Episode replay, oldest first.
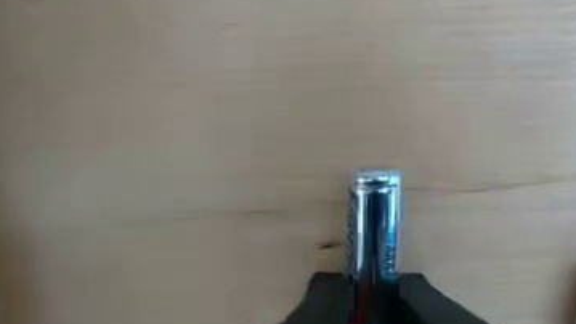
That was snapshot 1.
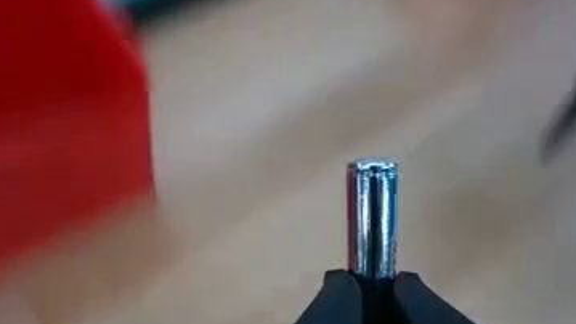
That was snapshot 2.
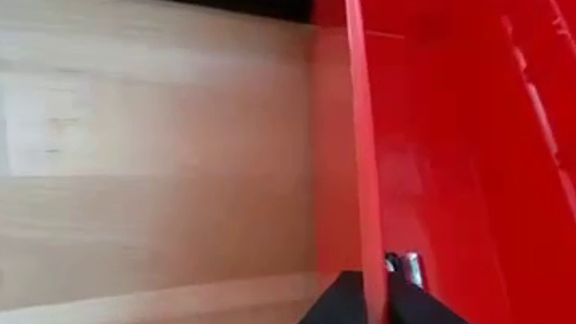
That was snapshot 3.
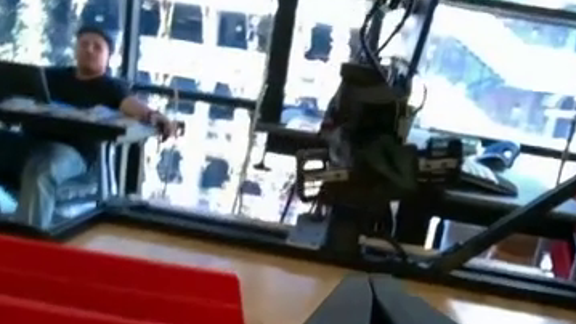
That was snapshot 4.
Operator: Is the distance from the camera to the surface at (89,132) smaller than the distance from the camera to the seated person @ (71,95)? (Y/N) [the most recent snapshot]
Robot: Y
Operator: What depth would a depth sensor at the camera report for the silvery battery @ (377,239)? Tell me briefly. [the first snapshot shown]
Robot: 93 mm.
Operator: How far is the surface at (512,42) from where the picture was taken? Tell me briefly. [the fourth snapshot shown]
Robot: Maybe 2908 mm.
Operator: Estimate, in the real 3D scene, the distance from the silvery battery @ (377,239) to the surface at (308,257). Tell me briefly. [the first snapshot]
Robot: About 15 mm, straight-line.
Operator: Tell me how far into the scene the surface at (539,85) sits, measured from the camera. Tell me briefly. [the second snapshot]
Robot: Depth: 339 mm.
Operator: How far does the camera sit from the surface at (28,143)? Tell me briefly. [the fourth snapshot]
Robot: 2606 mm.
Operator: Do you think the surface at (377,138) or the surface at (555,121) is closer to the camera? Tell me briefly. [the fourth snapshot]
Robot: Going with the surface at (377,138).
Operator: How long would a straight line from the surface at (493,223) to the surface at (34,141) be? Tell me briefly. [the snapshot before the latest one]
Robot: About 195 mm, straight-line.
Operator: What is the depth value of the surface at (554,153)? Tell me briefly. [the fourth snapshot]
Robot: Looks like 2919 mm.
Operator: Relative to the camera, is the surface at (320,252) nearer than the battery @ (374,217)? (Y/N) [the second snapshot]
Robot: N
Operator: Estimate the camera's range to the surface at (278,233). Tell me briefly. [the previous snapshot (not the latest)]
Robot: Around 222 mm.
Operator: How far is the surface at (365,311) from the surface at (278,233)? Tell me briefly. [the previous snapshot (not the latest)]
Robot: They're about 141 mm apart.
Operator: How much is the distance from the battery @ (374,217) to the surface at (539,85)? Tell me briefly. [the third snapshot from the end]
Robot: Estimated: 292 mm.
